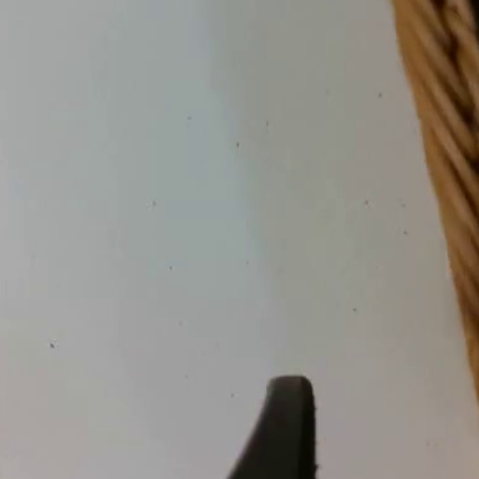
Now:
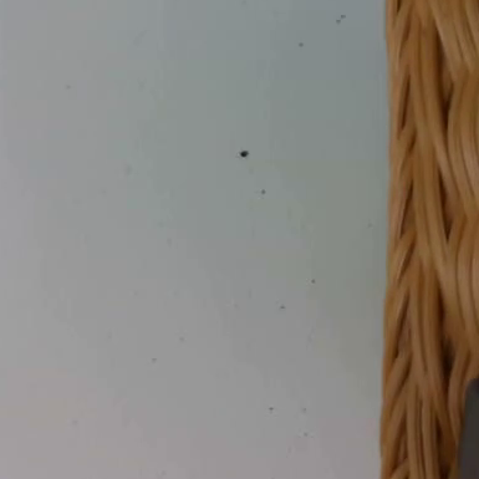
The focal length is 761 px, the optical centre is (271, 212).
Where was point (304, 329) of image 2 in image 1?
[413, 112]
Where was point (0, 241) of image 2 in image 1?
[82, 6]
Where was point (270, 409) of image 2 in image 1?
[375, 197]
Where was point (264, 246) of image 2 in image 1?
[367, 19]
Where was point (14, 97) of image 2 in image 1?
out of view
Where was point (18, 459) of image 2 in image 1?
[109, 230]
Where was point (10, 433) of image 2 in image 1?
[100, 204]
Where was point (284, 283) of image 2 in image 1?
[390, 60]
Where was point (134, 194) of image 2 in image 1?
out of view
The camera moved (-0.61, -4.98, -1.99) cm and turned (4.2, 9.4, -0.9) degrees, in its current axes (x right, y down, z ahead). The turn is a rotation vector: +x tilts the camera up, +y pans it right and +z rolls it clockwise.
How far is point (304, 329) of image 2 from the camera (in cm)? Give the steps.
Match in image 1: (413, 112)
Lens distortion: small
Corrected for the turn = (413, 112) rotated by (-4.2, -9.4, 0.9) degrees = (287, 171)
Disparity in y = 171 - 329 = -158 px
Pixels from centre = 171 - 212 = -41 px
Depth = (focal length * move down - pixels from centre * move ahead) / disparity = (761 * (-4.98) - (-41) * (-1.99)) / (-158) = (-3789.78 - 81.59) / (-158) = -3871.37 / (-158) = 24.5 cm
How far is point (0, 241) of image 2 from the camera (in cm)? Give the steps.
Match in image 1: (82, 6)
Lens distortion: small
Corrected for the turn = (82, 6) rotated by (-4.2, -9.4, 0.9) degrees = (-50, 51)
Disparity in y = 51 - 241 = -190 px
Pixels from centre = 51 - 212 = -161 px
Depth = (focal length * move down - pixels from centre * move ahead) / disparity = (761 * (-4.98) - (-161) * (-1.99)) / (-190) = (-3789.78 - 320.39) / (-190) = -4110.17 / (-190) = 21.6 cm
